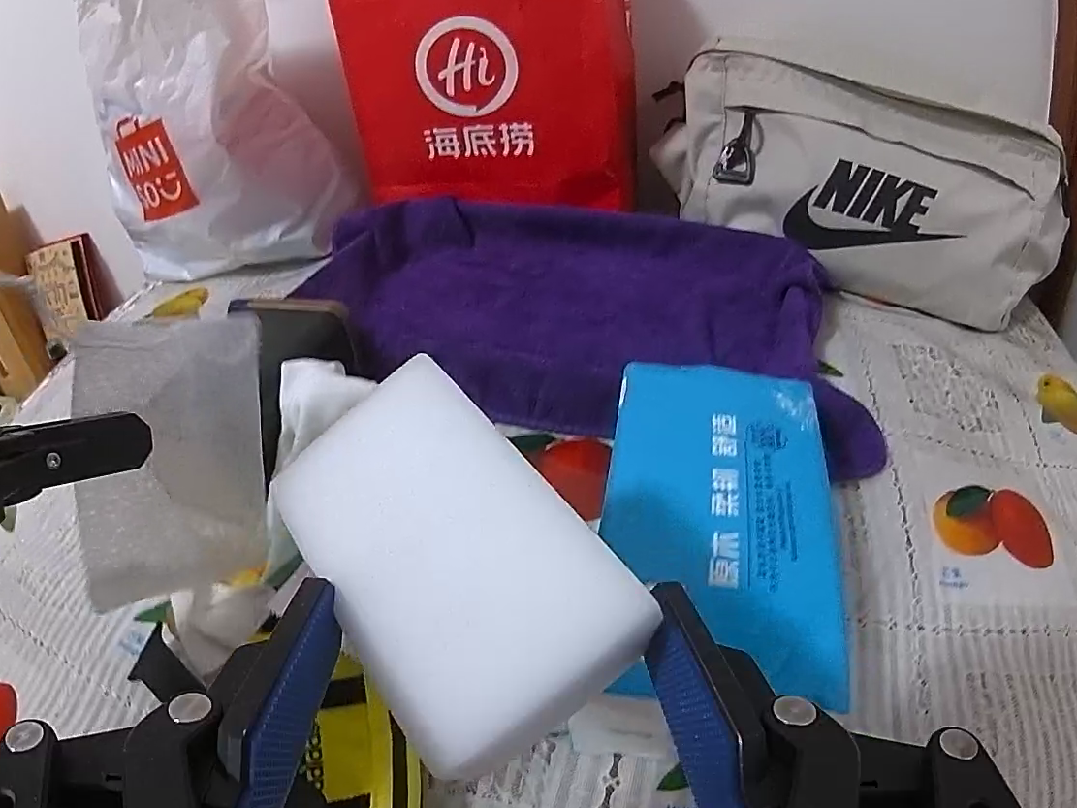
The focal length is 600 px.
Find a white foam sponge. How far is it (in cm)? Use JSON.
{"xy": [488, 612], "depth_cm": 10.0}
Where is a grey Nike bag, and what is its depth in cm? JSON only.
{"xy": [929, 206], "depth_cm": 32.0}
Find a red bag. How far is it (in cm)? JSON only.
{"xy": [488, 61], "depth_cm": 39.1}
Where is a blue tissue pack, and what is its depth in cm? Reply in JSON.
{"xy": [719, 485], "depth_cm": 19.7}
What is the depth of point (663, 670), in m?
0.095
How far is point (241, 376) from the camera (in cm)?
20.5
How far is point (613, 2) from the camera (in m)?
0.353
